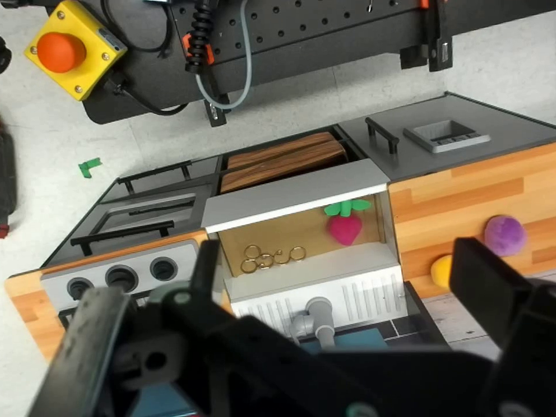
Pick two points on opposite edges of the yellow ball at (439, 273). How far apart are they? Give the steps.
Physical span ≈ 5.3 cm
Edge pixels: (438, 285), (442, 256)
Span in pixels = sqrt((442 - 438)^2 + (285 - 256)^2) = 29 px
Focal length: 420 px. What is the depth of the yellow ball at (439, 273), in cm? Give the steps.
Distance = focal length * physical span / span in pixels = 420 * 5.3 / 29 = 76.8 cm
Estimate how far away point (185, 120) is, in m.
1.250
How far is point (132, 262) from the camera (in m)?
0.772
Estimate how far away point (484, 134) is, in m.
0.865
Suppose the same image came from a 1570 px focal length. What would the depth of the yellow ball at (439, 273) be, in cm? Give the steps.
Distance = focal length * physical span / span in pixels = 1570 * 5.3 / 29 = 286.9 cm
